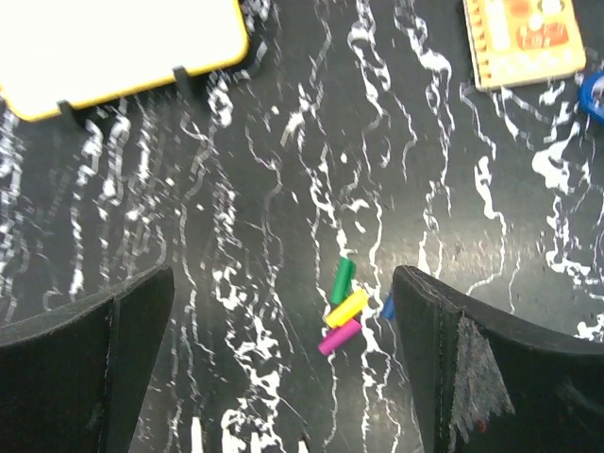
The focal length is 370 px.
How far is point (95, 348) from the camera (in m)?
0.09
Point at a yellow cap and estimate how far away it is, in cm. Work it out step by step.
Position in the image: (357, 301)
Edge pixels: (328, 326), (365, 294)
Size in the image = sqrt((365 - 328)^2 + (326 - 294)^2) = 49 px
Physical size ≈ 4.3 cm
Depth = focal length * physical size / size in the image = 370 * 4.3 / 49 = 32.5 cm
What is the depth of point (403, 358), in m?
0.31
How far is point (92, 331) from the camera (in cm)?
8.8
